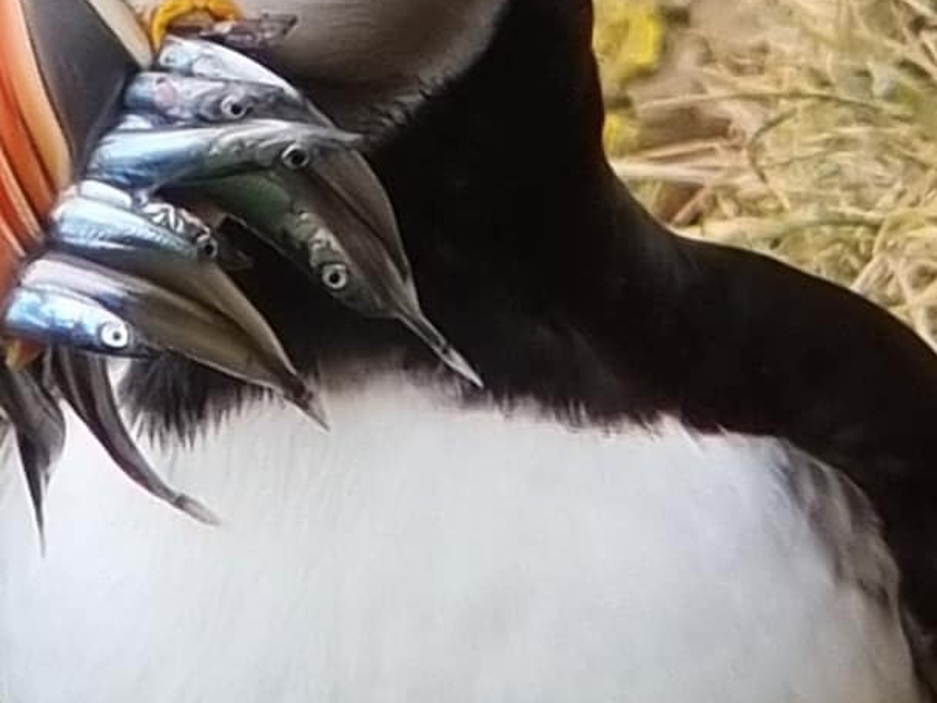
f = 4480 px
**Question:** How much distance separates the camera from the silver fish at pixel (147, 324)? Answer in a sentence.
**Answer:** The camera's distance to the silver fish at pixel (147, 324) comes out to 42.0cm.

**Question:** I'd like to know the distance between the silver fish at pixel (147, 324) and the point at (114, 646). Answer in a sentence.
**Answer:** The silver fish at pixel (147, 324) and the point at (114, 646) are 7.3cm apart.

**Question:** Estimate the camera's range to the point at (114, 646). Tell me briefly.
**Answer:** The point at (114, 646) is at a depth of 48.2cm.

**Question:** Say whether the point at (179, 626) is located less than 20cm from the camera that shot this. Answer yes or no.
**Answer:** No

**Question:** Say the depth of the point at (487, 107). Answer in a sentence.
**Answer:** Along the camera's viewing axis, the point at (487, 107) is 45.7cm out.

